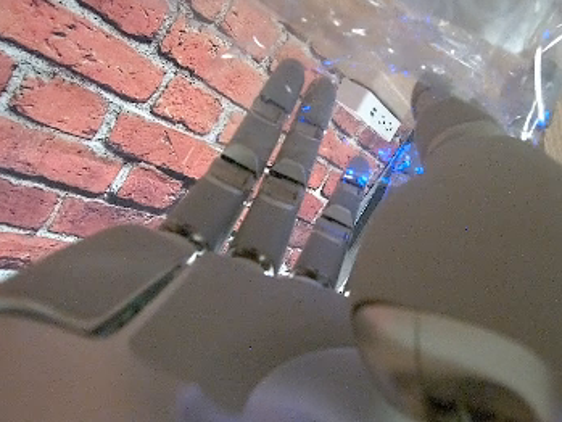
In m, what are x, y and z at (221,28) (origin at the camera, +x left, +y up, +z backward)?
(0.081, 0.240, -0.516)

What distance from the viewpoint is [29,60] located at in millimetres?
433

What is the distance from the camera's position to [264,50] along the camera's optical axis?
1.865 feet

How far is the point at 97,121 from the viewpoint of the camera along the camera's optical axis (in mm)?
500

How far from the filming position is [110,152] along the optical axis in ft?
1.74

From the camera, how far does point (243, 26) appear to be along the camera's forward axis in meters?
0.53

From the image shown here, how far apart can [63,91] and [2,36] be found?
70mm

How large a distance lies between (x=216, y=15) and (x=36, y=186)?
1.016 ft

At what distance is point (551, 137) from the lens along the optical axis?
0.915 ft

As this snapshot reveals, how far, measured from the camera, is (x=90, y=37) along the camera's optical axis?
44.8cm

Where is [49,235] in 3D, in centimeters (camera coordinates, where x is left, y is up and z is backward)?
(31.3, -3.0, -55.3)

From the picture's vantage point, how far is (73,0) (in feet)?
1.38

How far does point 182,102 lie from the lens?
21.53 inches

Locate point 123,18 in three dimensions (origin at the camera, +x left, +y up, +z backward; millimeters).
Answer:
(184, 214, -453)
